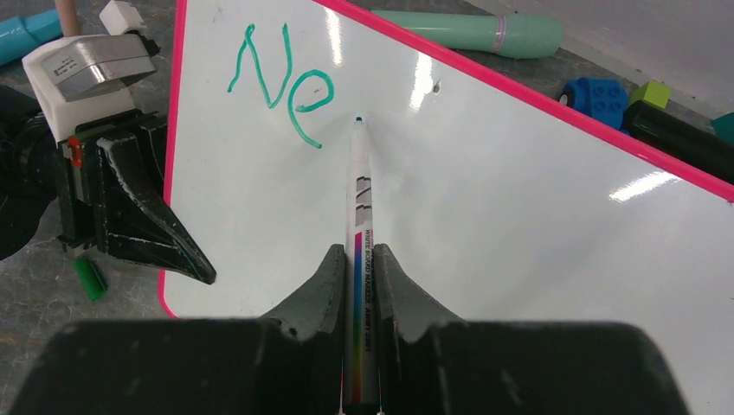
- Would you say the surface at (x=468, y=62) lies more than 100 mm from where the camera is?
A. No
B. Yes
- B
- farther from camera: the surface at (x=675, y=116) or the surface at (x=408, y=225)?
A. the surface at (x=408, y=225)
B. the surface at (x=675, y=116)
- B
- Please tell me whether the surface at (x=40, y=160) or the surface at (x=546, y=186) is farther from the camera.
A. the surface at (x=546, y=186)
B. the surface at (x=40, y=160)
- B
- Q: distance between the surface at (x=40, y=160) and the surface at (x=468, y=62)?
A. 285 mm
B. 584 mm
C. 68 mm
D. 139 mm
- A
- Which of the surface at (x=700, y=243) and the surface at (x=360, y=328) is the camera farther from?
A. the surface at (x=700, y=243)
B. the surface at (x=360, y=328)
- A
